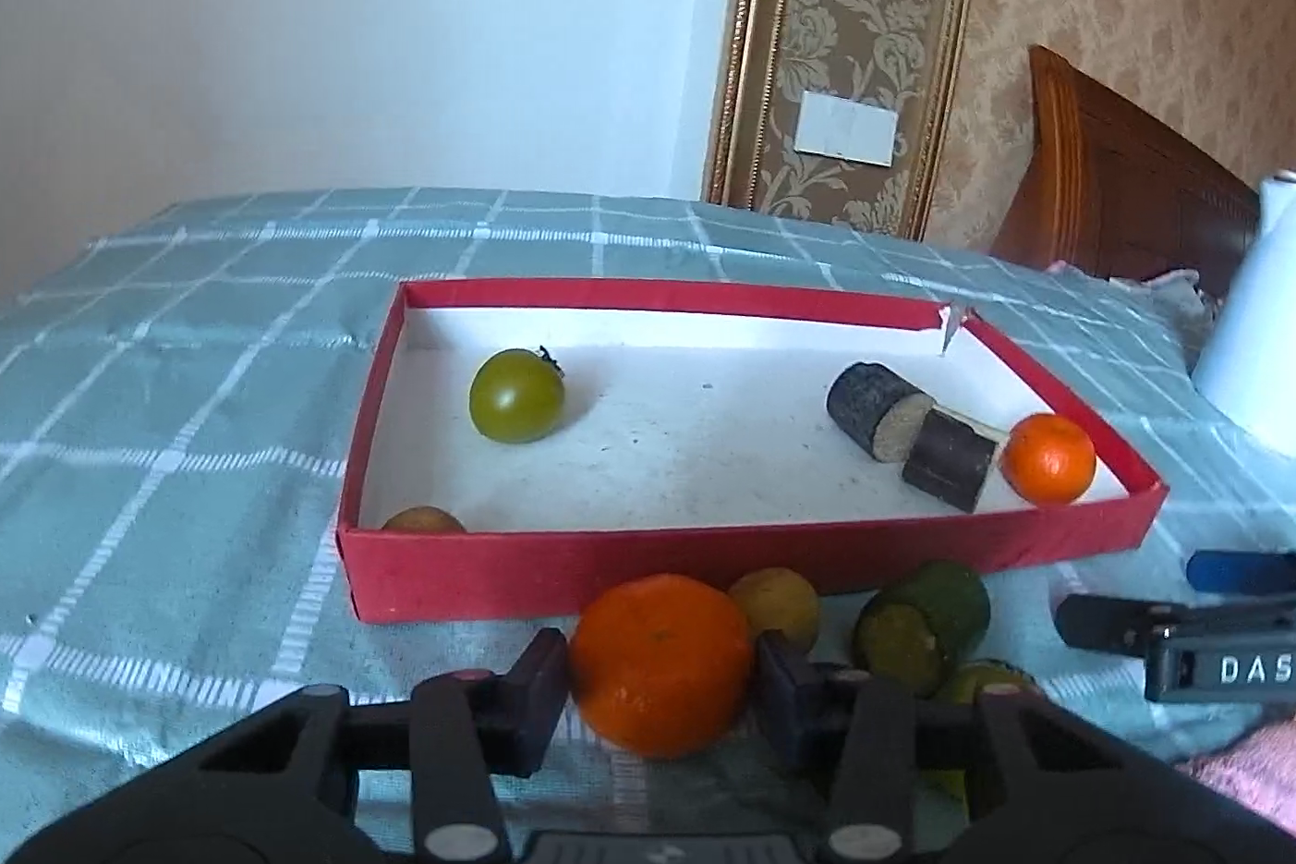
### Getting the red box seen at (716, 479) to the green fruit seen at (515, 399) means moving it which way on screen, right or left?
left

### Is the green fruit seen at (515, 399) thinner than 0.7 inches in width?
no

### Relative to the camera, is the red box seen at (716, 479) closer or farther than the orange seen at (660, 650)?
farther

### In this wrist-camera image, is the orange seen at (660, 650) closer to the camera than the green fruit seen at (515, 399) or farther from it?
closer

